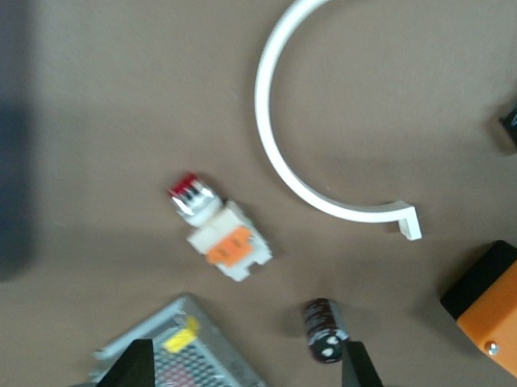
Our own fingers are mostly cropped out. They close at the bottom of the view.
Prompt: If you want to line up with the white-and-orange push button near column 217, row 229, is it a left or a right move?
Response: left

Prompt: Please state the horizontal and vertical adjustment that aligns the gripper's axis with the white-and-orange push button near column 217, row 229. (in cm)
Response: 2.7 left and 4.5 up

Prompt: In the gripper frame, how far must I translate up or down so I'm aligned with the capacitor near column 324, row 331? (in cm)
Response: 2.7 down

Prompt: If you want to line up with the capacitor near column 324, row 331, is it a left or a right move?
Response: right

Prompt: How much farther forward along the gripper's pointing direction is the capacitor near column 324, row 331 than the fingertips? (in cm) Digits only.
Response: 11.5

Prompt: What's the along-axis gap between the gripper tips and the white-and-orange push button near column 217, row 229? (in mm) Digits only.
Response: 113

